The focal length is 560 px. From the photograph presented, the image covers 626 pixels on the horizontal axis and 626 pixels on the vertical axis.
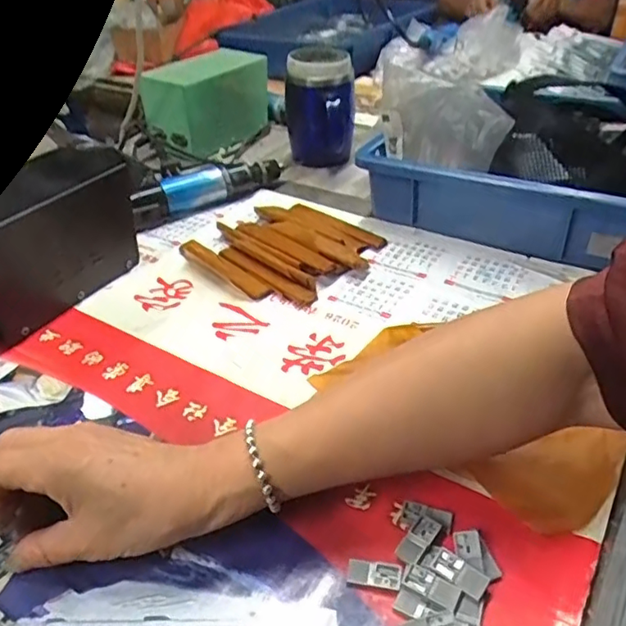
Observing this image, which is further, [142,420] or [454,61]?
[454,61]

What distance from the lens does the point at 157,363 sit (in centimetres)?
45.0

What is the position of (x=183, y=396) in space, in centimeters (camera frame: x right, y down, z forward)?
(-9.6, 6.2, 41.9)

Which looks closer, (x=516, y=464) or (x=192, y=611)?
(x=192, y=611)

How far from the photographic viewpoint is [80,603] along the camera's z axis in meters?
0.298

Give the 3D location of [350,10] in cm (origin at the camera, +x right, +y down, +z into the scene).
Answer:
(10.0, -81.4, 151.9)

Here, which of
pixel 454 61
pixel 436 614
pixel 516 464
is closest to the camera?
pixel 436 614

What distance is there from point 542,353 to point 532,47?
3.707 feet

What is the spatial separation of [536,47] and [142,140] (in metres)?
0.867

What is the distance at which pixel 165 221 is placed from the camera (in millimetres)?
643

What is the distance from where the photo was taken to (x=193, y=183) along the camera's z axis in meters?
0.637

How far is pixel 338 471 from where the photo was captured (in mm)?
300

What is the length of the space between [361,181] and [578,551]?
49.6 centimetres

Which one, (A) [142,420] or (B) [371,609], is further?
(A) [142,420]

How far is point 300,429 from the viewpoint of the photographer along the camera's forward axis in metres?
0.293

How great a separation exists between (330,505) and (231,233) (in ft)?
1.100

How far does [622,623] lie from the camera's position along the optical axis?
271mm

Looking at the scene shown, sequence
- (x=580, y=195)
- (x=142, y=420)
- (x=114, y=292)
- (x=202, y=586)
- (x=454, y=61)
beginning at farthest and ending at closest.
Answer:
1. (x=454, y=61)
2. (x=114, y=292)
3. (x=580, y=195)
4. (x=142, y=420)
5. (x=202, y=586)

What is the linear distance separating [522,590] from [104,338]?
0.362 m

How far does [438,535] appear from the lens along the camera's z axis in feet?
1.020

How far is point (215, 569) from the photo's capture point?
0.310 m

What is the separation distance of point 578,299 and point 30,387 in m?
0.387

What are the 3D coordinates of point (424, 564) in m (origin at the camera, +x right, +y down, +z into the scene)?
(0.059, 0.133, 0.299)
